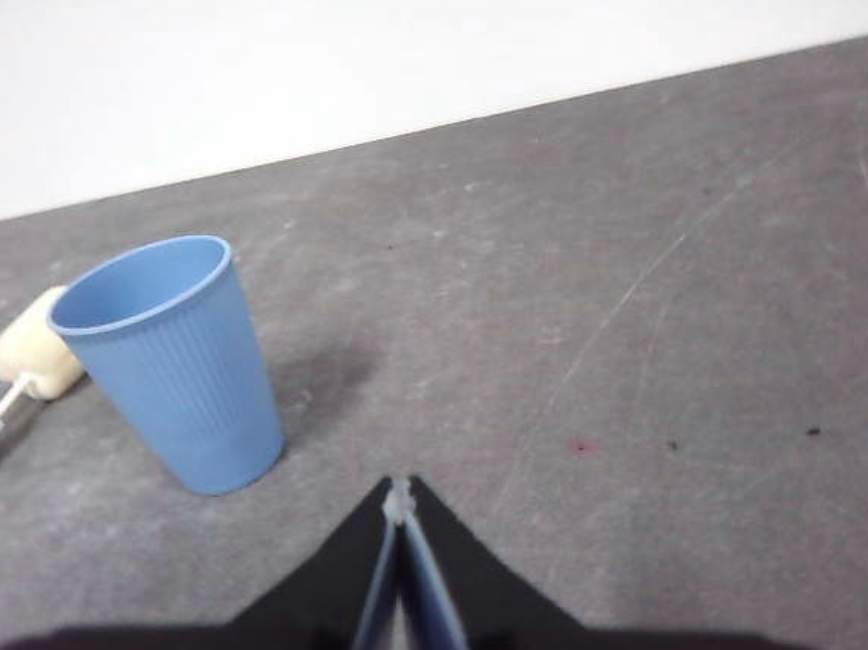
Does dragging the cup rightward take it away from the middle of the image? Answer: no
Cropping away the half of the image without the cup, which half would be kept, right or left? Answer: left
